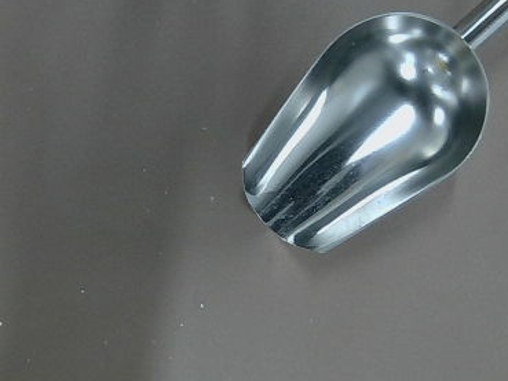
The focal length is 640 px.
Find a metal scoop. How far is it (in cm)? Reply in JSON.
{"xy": [384, 114], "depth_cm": 36.0}
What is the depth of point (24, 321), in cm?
37.3
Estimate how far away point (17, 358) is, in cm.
37.2
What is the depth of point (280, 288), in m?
0.379
